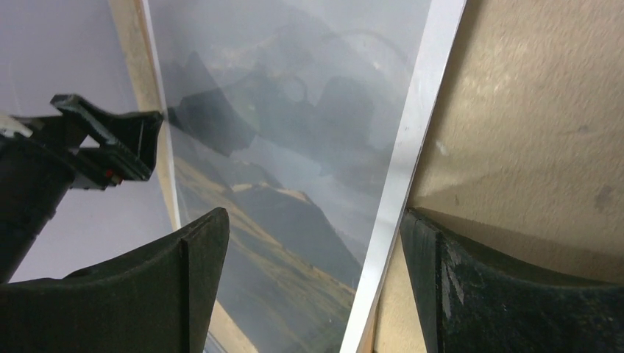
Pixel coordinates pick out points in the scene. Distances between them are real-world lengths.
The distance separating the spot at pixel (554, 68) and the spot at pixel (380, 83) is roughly six centimetres.
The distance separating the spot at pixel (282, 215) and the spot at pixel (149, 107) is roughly twenty-six centimetres.
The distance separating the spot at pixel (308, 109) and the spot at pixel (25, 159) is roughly twenty-four centimetres.
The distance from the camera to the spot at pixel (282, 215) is twenty-three centimetres.
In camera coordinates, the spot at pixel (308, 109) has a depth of seventeen centimetres.
